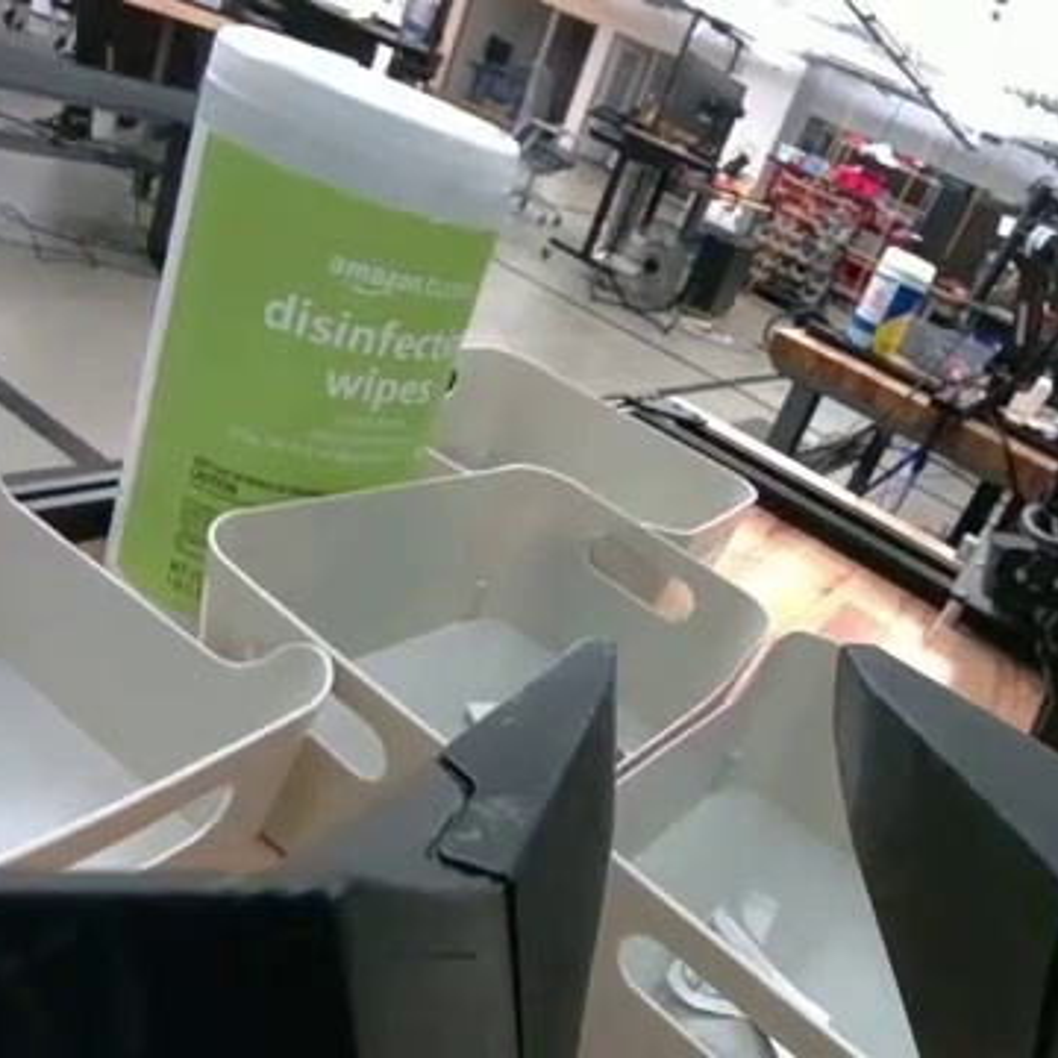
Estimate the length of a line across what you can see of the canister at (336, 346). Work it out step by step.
Actual size ~ 9.9 cm
Opposite edges: (157, 309), (450, 370)
Size in pixels = sqrt((450 - 157)**2 + (370 - 309)**2) = 299 px
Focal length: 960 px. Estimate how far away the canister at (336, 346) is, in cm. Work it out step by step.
Distance = focal length * actual size / size in pixels = 960 * 9.9 / 299 = 31.8 cm
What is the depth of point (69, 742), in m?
0.295
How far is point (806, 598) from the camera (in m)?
0.665
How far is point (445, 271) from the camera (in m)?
0.324
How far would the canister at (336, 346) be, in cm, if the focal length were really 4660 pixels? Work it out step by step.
Distance = focal length * actual size / size in pixels = 4660 * 9.9 / 299 = 154.3 cm
